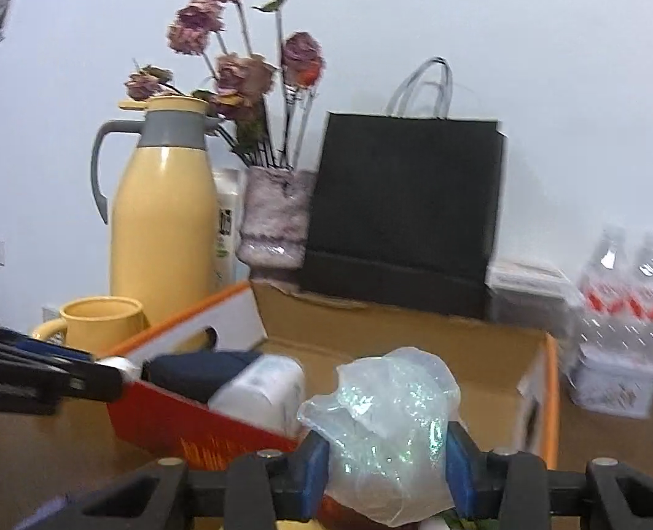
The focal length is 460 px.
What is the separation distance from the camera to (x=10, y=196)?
127.3 cm

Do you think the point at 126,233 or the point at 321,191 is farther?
the point at 321,191

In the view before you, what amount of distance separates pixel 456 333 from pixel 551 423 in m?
0.172

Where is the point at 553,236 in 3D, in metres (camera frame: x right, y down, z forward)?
(0.312, -0.046, 0.580)

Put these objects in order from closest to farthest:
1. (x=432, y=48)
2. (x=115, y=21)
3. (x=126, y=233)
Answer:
(x=126, y=233) → (x=432, y=48) → (x=115, y=21)

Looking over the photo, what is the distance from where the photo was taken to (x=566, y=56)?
1.786 feet

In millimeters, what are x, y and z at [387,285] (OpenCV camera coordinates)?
(76, 26, 574)

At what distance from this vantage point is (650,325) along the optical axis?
0.494 meters

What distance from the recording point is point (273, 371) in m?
0.331

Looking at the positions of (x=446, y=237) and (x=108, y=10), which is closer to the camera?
(x=446, y=237)

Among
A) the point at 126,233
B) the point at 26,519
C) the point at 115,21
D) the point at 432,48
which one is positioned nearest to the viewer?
the point at 26,519

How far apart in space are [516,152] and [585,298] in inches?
8.85

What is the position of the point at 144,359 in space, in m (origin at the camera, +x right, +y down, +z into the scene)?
(-0.156, 0.075, 0.362)

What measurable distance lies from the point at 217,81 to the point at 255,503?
0.601m

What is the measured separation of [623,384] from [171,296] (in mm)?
542

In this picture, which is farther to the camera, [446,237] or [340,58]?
[340,58]

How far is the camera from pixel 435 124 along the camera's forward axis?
56.0cm

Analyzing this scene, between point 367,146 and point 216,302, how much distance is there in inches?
11.57

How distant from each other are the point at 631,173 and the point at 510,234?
7.86 inches

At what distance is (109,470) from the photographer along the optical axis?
29.5 centimetres

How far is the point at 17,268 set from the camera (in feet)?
4.194

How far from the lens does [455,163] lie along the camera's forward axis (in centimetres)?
54.4

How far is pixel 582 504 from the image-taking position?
74 mm
